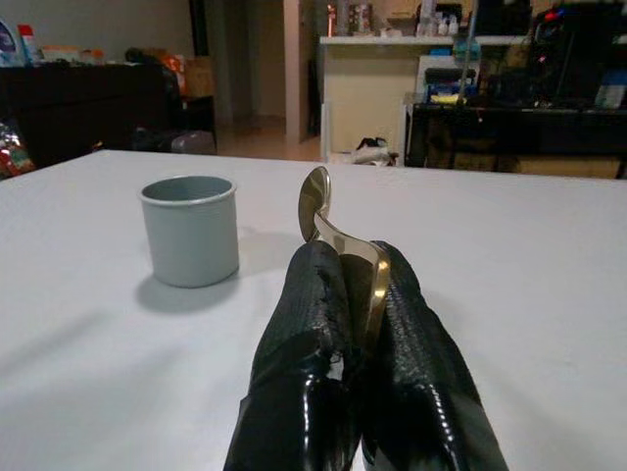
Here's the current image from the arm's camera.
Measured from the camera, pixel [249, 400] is 2.4 inches away.
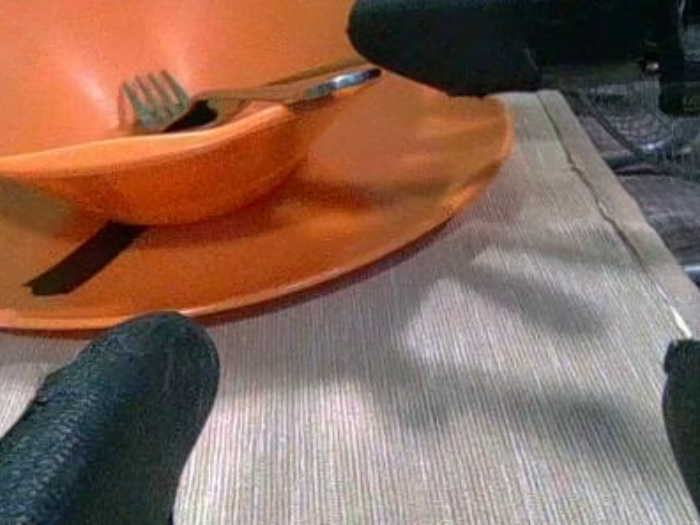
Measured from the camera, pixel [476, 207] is 9.4 inches away.
